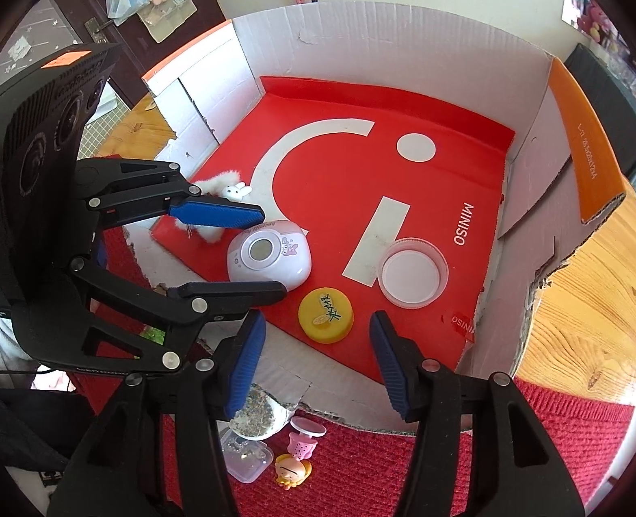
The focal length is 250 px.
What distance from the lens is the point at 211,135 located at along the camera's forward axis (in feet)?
0.77

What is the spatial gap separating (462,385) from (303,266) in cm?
10.2

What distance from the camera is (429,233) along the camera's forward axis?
15.6 cm

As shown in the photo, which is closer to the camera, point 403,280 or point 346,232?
point 403,280

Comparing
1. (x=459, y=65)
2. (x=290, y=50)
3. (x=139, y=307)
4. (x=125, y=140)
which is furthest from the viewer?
(x=125, y=140)

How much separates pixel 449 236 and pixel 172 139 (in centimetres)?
25.5

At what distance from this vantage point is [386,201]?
0.17 metres

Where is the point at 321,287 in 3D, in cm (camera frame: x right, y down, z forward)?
(0.2, 1.7, 14.3)

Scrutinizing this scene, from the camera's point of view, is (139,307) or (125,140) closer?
(139,307)

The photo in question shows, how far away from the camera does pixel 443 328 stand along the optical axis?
0.435 feet

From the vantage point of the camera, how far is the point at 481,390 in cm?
6.6

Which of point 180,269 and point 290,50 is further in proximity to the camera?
point 290,50

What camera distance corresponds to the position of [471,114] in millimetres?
164

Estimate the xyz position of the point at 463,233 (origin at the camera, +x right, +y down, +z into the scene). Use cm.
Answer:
(10.0, -1.6, 15.1)

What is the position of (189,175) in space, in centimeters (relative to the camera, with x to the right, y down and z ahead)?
(-13.6, -8.7, 23.0)

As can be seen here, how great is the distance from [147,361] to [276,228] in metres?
0.10

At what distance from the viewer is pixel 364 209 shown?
0.567 ft

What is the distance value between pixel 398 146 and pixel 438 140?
0.04 metres

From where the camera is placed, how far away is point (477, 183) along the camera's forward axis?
0.16 m

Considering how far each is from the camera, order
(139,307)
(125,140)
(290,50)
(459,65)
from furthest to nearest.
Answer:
(125,140), (290,50), (459,65), (139,307)

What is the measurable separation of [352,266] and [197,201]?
0.335 feet

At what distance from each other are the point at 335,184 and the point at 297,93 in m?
0.14

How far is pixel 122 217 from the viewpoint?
10.0 cm
